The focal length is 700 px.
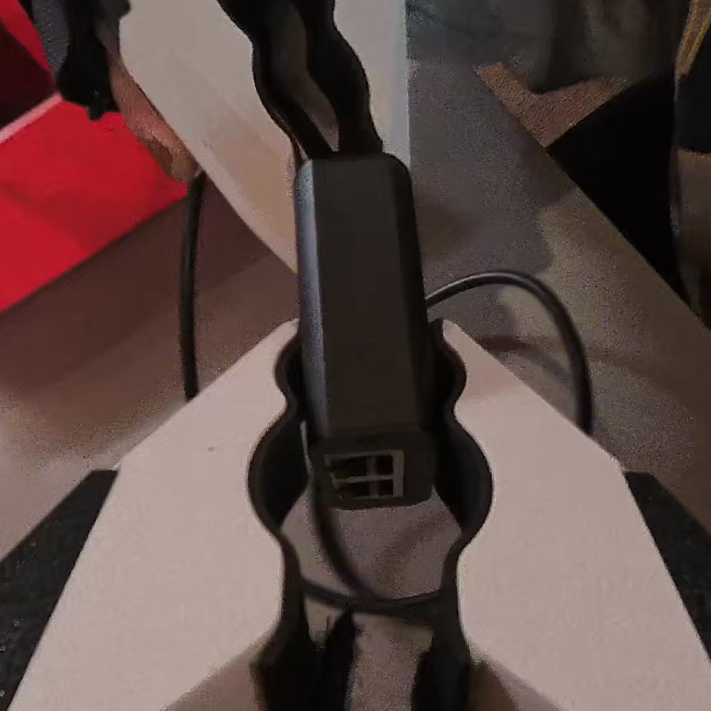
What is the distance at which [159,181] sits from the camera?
43.3 cm

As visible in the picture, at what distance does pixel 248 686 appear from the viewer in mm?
67

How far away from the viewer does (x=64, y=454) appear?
0.402m

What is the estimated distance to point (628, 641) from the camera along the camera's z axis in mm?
70

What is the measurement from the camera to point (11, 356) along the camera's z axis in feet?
1.484

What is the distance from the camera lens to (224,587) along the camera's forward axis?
0.076 m

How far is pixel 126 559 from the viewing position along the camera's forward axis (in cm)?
7.9

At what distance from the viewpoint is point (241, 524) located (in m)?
0.085

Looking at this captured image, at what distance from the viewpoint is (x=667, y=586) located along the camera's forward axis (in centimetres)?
7.6
